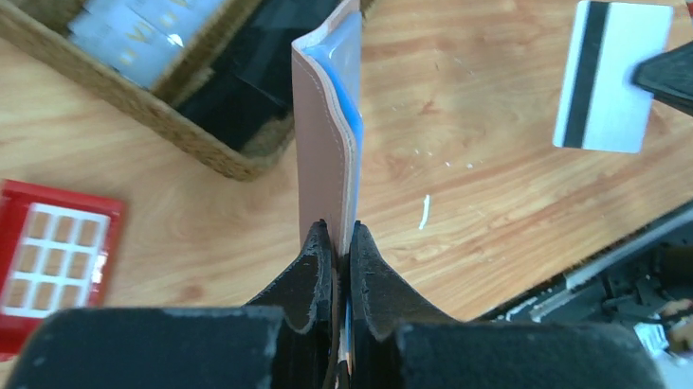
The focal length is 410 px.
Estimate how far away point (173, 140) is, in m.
0.29
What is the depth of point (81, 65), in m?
0.24
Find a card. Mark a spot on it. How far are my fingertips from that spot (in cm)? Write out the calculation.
Where the fingertips would meet: at (343, 232), depth ≈ 14.9 cm
Card: at (619, 36), depth ≈ 23.5 cm
Forward = object depth − fingertip depth = 23.5 − 14.9 = 8.6 cm
Right of the fingertips ≈ 16.0 cm
Down from the fingertips ≈ -10.4 cm
Total distance = √(forward² + right² + down²) = √(8.6² + 16.0² + (-10.4)²) = 20.9 cm
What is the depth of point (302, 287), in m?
0.09
